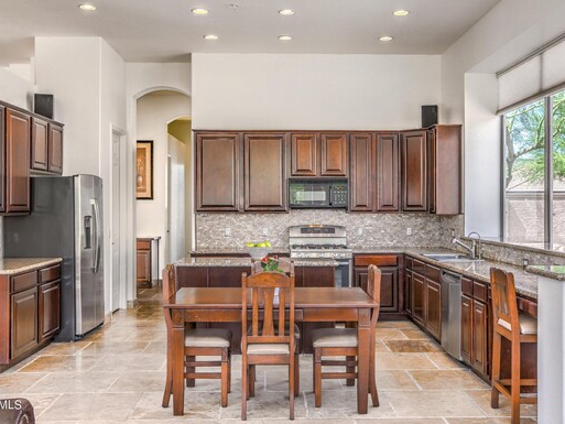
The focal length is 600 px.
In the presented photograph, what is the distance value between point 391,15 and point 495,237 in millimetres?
2674

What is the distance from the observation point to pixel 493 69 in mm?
6591

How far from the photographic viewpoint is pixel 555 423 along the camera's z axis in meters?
2.77

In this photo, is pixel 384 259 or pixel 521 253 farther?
pixel 384 259

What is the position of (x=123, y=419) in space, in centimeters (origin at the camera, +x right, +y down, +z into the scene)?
(-103, 135, 393)

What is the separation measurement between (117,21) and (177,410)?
4.27 metres

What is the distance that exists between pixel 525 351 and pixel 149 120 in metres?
7.67

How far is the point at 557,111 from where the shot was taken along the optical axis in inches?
215

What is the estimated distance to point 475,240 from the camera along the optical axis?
20.7 feet

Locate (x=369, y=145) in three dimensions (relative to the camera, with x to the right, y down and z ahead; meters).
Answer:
(1.08, -0.82, 7.39)

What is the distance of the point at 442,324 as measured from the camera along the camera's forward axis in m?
5.58

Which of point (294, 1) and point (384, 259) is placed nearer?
point (294, 1)

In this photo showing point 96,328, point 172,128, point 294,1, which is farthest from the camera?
point 172,128

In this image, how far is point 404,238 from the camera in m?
7.74

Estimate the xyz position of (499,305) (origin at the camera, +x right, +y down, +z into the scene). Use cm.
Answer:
(145, 62, 394)

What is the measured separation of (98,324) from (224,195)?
2.06 meters

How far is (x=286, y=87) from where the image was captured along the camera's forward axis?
25.3 ft

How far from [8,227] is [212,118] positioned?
277 centimetres

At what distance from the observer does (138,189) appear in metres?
10.4

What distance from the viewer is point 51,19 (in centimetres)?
637

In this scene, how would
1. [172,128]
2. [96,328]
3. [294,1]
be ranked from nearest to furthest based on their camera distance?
1. [294,1]
2. [96,328]
3. [172,128]

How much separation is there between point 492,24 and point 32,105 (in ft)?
16.8

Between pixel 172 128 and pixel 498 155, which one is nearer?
pixel 498 155
